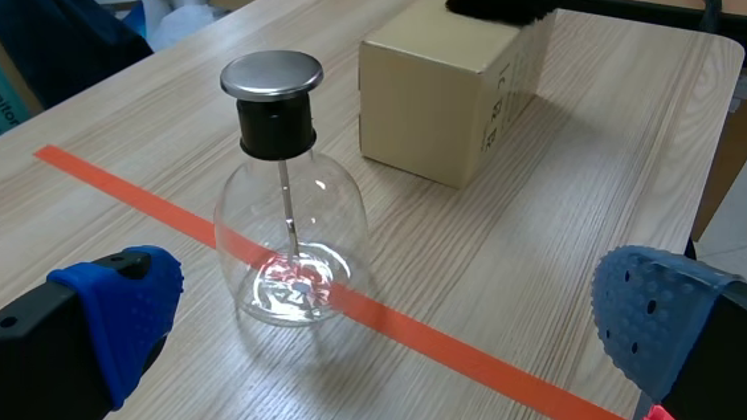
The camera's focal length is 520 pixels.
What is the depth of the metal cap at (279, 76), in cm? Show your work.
Real size ~ 4.8 cm
Endpoints: (221, 76), (322, 76)
Size in the image = 322 - 221 = 101 px
Distance = focal length * real size / size in the image = 520 * 4.8 / 101 = 24.7 cm
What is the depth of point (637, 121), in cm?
47.0
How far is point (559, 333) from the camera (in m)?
0.316
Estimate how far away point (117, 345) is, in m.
0.090
